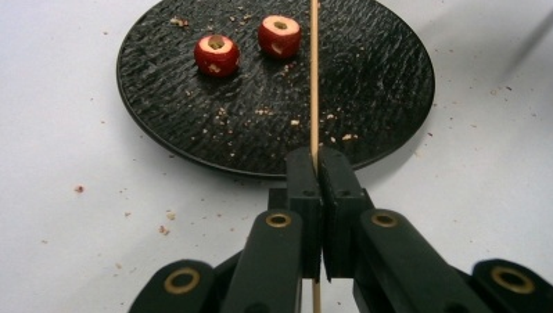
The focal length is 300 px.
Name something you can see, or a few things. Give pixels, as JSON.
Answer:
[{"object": "thin wooden skewer", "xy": [315, 72]}]

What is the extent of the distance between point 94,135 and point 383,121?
17.5cm

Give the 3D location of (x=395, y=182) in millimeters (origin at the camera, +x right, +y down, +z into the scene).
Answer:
(70, 15, 175)

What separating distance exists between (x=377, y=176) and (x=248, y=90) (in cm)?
9.8

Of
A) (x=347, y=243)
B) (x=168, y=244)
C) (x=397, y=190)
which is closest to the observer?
(x=347, y=243)

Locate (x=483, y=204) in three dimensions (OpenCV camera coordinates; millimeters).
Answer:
(118, 27, 168)

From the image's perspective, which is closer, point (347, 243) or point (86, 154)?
point (347, 243)

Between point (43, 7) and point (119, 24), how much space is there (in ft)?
0.236

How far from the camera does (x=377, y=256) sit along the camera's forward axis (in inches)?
2.40

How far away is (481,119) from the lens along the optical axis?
0.207 metres

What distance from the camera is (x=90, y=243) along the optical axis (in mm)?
148

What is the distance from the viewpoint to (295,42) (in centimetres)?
21.1

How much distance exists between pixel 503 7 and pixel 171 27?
0.321 meters

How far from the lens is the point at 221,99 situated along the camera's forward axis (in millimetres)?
192

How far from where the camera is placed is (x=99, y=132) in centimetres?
18.7

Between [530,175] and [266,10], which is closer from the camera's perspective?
[530,175]

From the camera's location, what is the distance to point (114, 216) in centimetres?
15.6

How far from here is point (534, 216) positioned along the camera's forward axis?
0.542 feet
